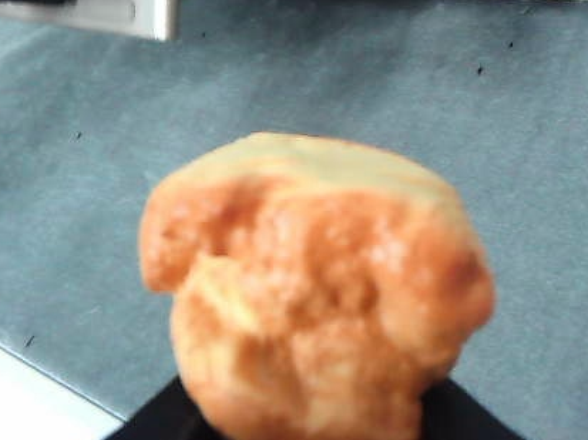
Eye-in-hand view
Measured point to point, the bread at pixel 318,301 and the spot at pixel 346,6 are 37.8 cm apart.
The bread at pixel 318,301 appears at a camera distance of 7.9 cm.
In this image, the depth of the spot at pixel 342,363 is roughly 7.7 cm.
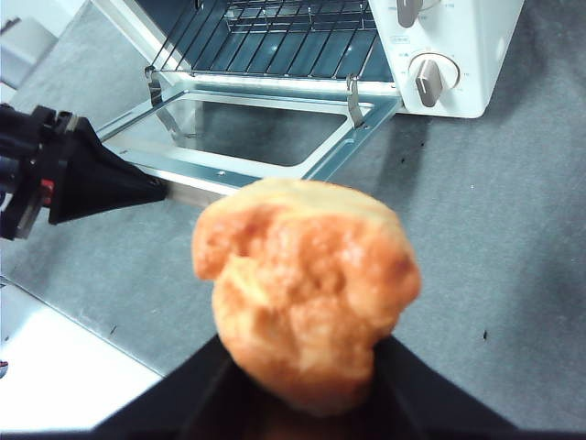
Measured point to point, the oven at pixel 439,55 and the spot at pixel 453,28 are 2.5 cm apart.
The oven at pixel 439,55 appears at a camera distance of 28.4 cm.
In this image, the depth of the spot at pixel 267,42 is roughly 50.2 cm.
